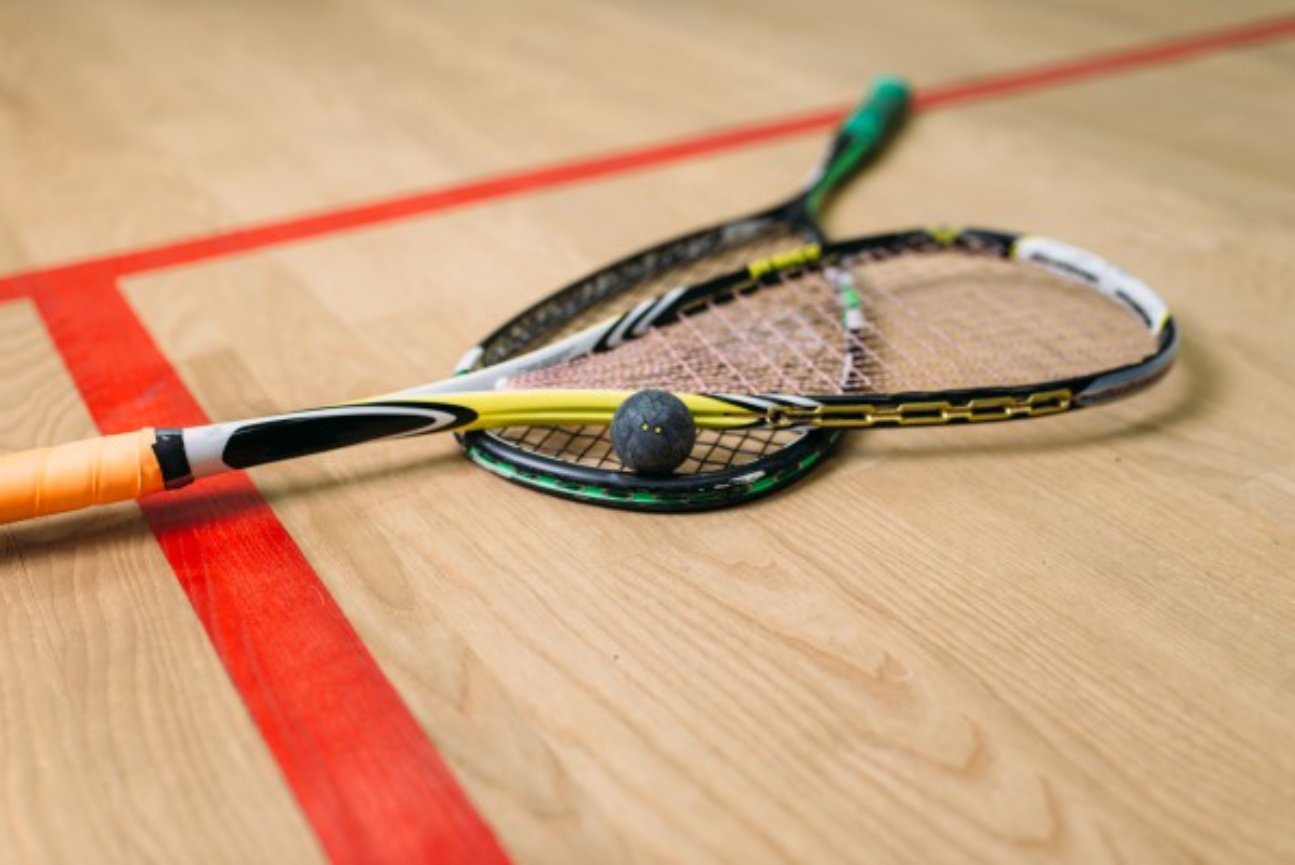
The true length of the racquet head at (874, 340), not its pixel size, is 39 centimetres.
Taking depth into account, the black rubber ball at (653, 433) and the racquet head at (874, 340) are 22 centimetres apart.
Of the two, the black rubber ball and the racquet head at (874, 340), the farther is the racquet head.
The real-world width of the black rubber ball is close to 4 centimetres.
